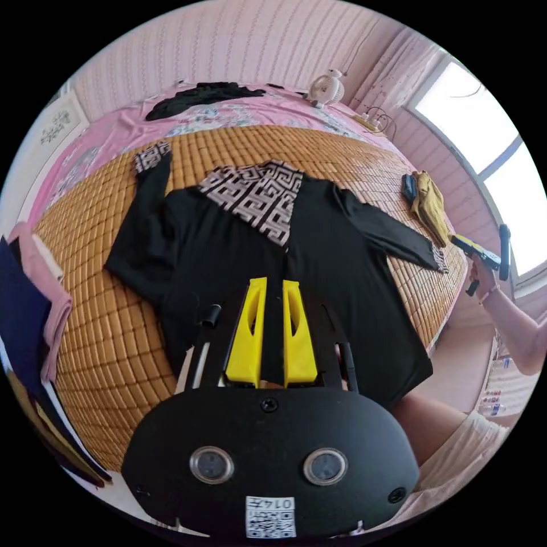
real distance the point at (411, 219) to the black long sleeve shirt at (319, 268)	656 mm
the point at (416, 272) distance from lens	485 mm
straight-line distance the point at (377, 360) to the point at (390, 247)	354 mm
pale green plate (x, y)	not visible
